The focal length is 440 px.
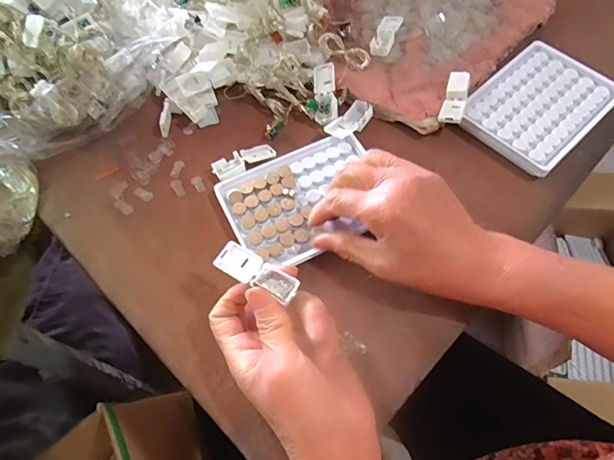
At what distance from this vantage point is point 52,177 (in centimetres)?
39.4

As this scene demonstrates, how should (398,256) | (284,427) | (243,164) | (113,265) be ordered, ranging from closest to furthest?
(284,427)
(398,256)
(113,265)
(243,164)

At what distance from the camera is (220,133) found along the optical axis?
0.415 metres

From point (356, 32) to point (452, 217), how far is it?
261 mm

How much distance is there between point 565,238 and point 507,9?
79.6 cm

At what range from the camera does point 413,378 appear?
303 millimetres

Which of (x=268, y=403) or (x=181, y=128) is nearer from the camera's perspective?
(x=268, y=403)

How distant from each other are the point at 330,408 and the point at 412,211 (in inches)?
5.03

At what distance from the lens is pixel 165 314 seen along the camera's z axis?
0.327 meters

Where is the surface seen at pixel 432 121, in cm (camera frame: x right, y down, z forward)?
(11.1, -9.6, 39.1)

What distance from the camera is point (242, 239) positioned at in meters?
0.347

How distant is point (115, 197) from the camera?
380mm

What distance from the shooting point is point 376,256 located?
299 mm

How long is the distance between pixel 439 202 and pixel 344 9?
287 millimetres

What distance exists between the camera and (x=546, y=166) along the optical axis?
0.368m

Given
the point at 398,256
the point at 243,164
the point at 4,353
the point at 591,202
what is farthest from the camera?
the point at 591,202

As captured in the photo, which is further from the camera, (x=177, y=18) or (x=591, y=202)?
(x=591, y=202)

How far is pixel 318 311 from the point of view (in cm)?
26.4

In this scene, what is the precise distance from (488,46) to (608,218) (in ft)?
2.641

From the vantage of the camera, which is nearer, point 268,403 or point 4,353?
point 268,403

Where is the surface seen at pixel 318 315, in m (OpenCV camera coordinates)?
(0.007, 0.051, 0.262)

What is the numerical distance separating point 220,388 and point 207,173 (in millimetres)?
183

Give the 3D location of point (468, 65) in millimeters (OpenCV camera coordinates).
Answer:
(155, -158, 426)
